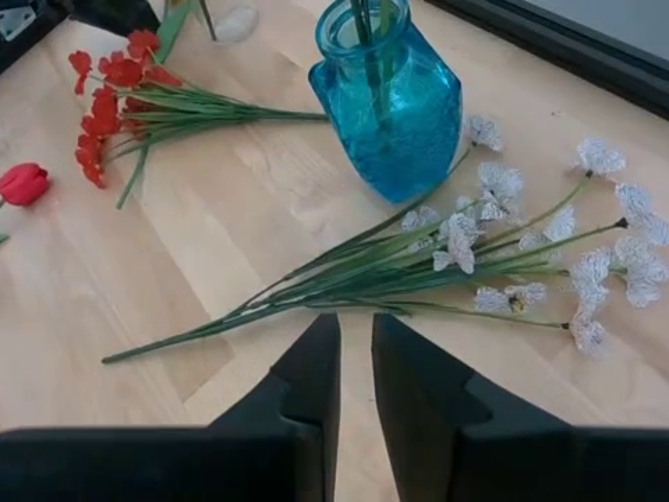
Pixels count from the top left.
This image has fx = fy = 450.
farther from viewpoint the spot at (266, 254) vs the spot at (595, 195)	the spot at (266, 254)
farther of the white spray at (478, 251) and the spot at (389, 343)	the white spray at (478, 251)
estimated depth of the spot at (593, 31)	30.4cm
